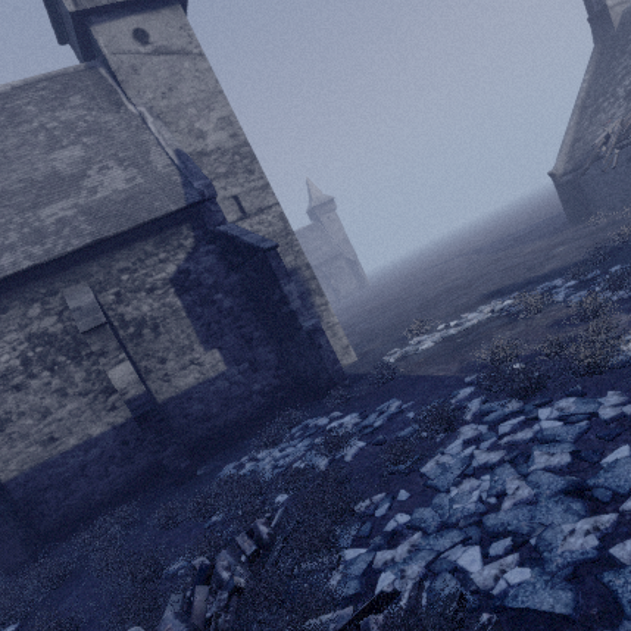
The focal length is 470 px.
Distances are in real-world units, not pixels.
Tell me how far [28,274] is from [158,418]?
16.8 feet

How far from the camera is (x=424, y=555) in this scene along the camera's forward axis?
4.63 metres

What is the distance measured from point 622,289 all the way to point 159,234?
1241cm

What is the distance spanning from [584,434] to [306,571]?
3.83m

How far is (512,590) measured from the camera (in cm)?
362

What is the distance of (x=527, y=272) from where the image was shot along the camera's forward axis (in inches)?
735

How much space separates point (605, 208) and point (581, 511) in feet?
80.4

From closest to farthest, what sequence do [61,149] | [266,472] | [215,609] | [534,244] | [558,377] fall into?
1. [215,609]
2. [558,377]
3. [266,472]
4. [61,149]
5. [534,244]

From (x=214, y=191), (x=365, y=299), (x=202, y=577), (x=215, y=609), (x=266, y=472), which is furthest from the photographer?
(x=365, y=299)

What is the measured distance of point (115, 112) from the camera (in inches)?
674

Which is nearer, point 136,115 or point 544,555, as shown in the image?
point 544,555

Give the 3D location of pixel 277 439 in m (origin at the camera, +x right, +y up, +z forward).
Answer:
(-0.94, -3.24, 12.09)

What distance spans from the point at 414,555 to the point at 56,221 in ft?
45.0

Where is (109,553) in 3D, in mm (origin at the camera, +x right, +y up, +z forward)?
(-4121, -4872, 9621)

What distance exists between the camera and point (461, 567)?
4.19 meters

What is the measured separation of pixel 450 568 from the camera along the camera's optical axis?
14.1ft

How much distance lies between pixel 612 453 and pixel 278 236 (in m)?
14.9

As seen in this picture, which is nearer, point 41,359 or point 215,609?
point 215,609

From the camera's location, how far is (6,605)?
370 inches

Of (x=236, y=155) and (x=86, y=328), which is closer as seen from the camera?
(x=86, y=328)

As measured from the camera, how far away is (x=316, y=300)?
1836cm

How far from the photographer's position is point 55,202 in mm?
15093

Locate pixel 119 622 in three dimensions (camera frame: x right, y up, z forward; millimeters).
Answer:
(-2638, -4207, 6328)
